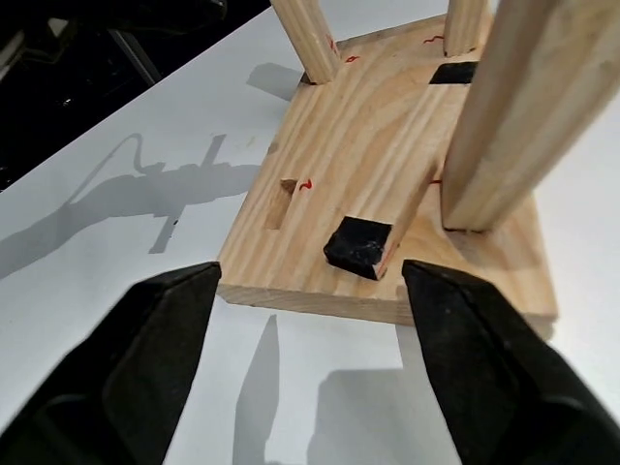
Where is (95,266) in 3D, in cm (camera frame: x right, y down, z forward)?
(-16.5, 1.3, 22.7)

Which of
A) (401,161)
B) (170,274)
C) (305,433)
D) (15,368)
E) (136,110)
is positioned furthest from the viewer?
(136,110)

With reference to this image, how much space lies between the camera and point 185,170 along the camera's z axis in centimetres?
26.6

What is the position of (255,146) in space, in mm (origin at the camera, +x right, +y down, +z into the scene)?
(-46, -88, 251)

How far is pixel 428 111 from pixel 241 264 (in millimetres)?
131

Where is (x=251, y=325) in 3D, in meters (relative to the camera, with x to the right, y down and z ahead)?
(-0.030, 0.039, 0.152)

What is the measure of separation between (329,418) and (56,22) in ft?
0.670

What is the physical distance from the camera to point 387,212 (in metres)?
0.133

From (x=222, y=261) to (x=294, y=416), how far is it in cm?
8.5

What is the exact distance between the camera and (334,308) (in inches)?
5.30

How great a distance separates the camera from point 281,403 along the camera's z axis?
125 millimetres

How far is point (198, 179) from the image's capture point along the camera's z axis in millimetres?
251

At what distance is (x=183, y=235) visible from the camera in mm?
213

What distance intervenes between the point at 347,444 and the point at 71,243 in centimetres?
27.9

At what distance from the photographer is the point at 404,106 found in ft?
0.565

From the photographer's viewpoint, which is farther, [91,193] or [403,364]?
[91,193]

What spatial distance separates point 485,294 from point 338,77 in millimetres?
208

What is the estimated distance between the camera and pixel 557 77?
0.062 m

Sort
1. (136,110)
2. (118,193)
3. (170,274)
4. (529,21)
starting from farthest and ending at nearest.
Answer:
(136,110), (118,193), (170,274), (529,21)

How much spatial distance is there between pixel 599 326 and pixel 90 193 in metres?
0.392

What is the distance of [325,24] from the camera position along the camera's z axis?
21.3cm

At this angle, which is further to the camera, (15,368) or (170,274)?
(15,368)
